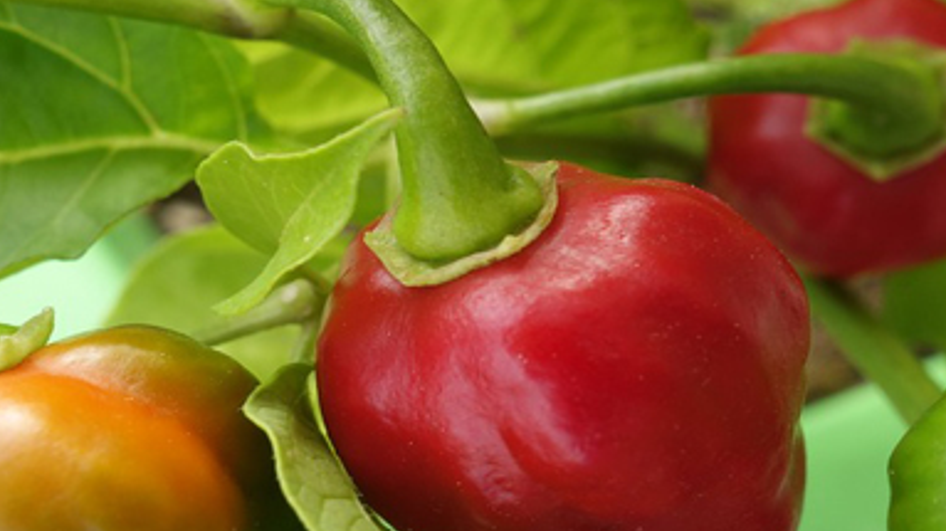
**Give me the range from the camera to the ripe red pepper at column 584, row 408. [m] A rough figure will do.**
0.21 m.

**How far into the scene is the thick green stem at column 742, row 75, counting from the camera? [m] A rough figure will do.**
0.25 m.

**What margin of depth does the spot at column 309, row 117 have over the spot at column 549, row 255? [m] A rough figure will do.**
0.09 m.

**i need the depth for the spot at column 161, row 169
[m] A rough figure will do.**
0.28 m.

**From the camera, how far is the spot at column 297, row 85? [m] A rough figure will do.**
0.31 m.

